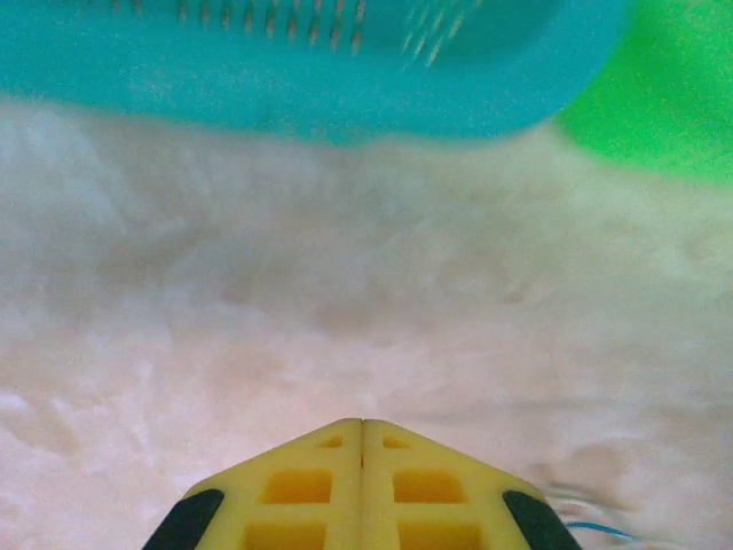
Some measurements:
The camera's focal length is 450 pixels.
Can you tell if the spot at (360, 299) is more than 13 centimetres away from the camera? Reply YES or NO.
YES

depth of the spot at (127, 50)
about 7.4 centimetres

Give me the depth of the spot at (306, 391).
about 17.3 centimetres

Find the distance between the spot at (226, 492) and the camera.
about 6.4 centimetres

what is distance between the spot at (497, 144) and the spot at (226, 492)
about 17.2 centimetres

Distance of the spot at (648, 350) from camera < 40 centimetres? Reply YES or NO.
YES

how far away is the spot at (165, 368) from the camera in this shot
about 16.9 centimetres

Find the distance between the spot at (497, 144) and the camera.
about 19.0 centimetres

